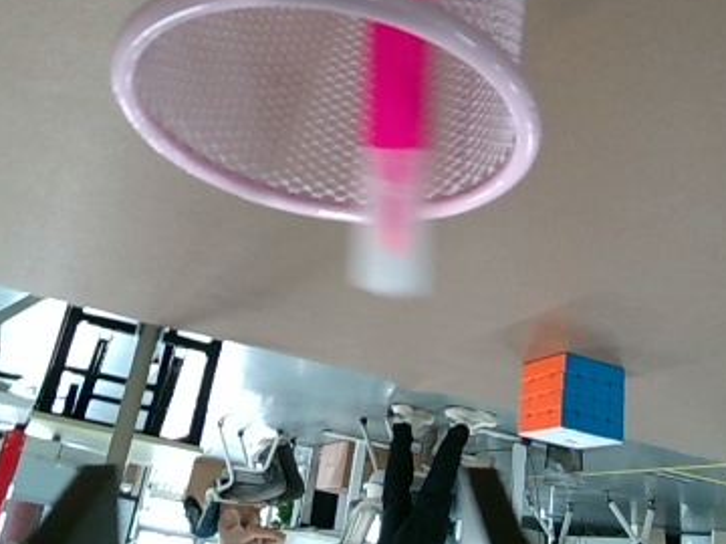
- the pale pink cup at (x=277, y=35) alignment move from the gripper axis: 0.006 metres left, 0.103 metres up
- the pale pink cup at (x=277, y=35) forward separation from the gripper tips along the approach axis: 0.050 metres
